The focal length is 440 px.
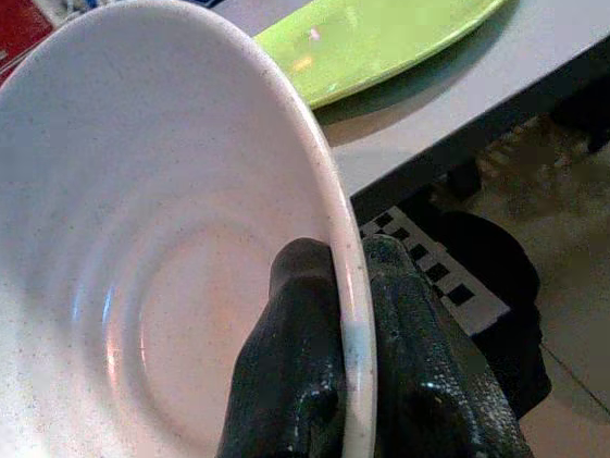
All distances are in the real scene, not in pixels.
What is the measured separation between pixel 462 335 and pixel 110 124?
0.386ft

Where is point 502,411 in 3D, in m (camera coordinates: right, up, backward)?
(0.026, -0.024, -0.057)

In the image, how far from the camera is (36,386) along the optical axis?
15.2cm

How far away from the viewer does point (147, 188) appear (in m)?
0.146

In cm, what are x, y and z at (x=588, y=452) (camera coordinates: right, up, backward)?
(44.5, -35.0, -68.7)

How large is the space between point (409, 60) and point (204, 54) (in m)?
0.128

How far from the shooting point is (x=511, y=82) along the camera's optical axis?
0.176 meters

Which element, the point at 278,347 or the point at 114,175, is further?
the point at 114,175

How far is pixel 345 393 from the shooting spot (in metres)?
0.059

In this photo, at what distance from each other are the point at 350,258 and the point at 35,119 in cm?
11.6

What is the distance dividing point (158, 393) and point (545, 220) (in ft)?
3.354

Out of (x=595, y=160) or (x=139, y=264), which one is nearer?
(x=139, y=264)

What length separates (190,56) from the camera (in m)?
0.104

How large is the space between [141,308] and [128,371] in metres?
0.022

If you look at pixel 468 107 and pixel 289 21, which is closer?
pixel 468 107

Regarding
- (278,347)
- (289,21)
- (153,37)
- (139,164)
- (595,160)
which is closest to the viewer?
(278,347)

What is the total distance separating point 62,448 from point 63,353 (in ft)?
0.101

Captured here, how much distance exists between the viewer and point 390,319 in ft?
0.213

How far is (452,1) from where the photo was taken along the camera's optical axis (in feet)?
0.778

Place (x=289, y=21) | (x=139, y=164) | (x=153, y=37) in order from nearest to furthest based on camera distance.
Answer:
(x=153, y=37) < (x=139, y=164) < (x=289, y=21)

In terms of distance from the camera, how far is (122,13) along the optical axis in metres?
0.101

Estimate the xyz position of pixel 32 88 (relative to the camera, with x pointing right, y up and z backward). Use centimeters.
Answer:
(-7.7, 3.9, -12.5)

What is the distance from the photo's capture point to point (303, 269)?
74 mm
